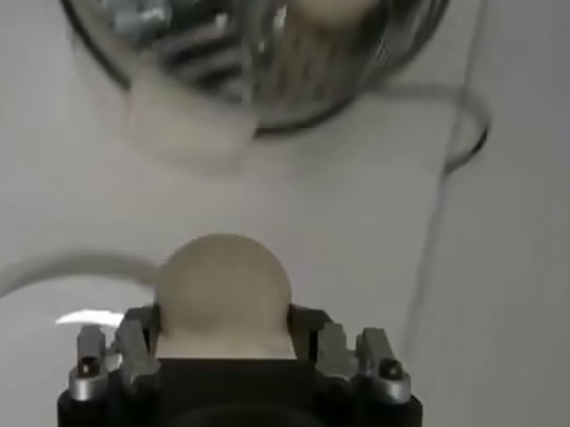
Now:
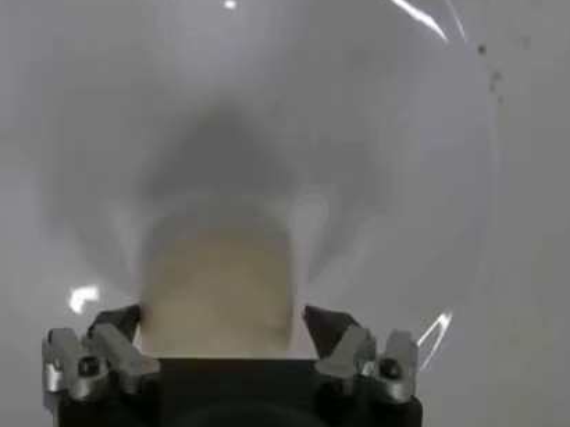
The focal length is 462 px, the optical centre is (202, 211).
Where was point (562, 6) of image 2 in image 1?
hidden
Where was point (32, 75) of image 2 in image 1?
[12, 368]
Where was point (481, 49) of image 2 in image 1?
hidden
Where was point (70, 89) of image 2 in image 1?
[29, 380]
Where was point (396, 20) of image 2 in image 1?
hidden
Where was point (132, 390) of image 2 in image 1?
on the gripper
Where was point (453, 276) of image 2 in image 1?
out of view
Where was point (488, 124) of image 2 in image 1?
out of view
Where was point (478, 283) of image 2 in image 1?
out of view
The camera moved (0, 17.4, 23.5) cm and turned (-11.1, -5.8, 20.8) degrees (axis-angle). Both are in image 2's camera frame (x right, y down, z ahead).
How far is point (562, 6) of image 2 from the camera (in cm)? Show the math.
Same point in image 1: hidden, so can't triangulate
Depth: about 26.2 cm
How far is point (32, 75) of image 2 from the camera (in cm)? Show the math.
Same point in image 1: (12, 368)
Lens distortion: small
Without the rotation = (12, 368) rotated by (11.1, 5.8, -20.8) degrees = (119, 316)
Shift in y = 316 - 75 = 241 px
Pixels from centre = 316 - 211 = 105 px
Depth = (focal length * move down - pixels from centre * move ahead) / shift = (462 * 17.4 - 105 * 23.5) / 241 = (8038.8 - 2467.5) / 241 = 5571.3 / 241 = 23.1 cm
